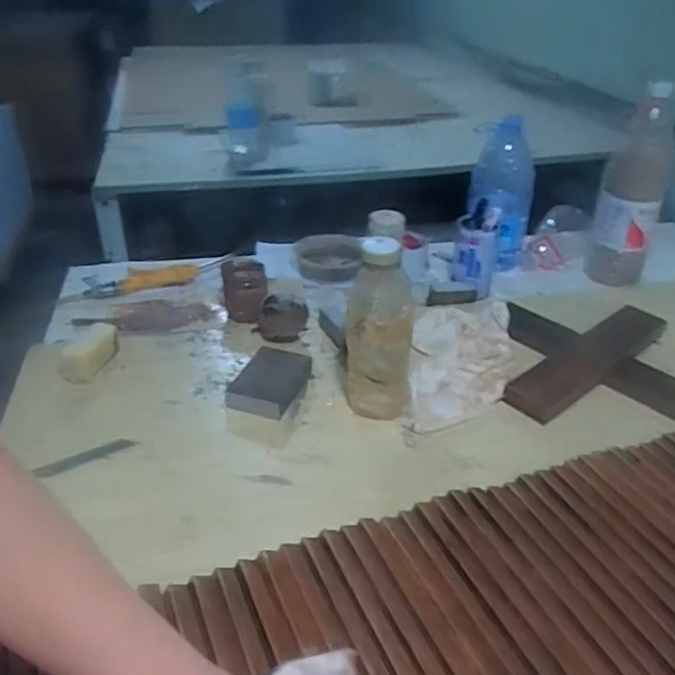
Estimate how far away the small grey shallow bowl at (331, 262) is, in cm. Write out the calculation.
Endpoints: (294, 258), (361, 258)
Real span ≈ 11.2 cm
Span in the image = 361 - 294 = 67 px
Focal length ≈ 620 px
Distance = focal length · real span / span in the image = 620 · 11.2 / 67 = 103.6 cm
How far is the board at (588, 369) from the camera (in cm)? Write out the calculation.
Endpoints: (504, 389), (674, 388)
Real span ≈ 21.5 cm
Span in the image = √((674 - 504)² + (389 - 388)²) = 170 px
Distance = focal length · real span / span in the image = 620 · 21.5 / 170 = 78.4 cm
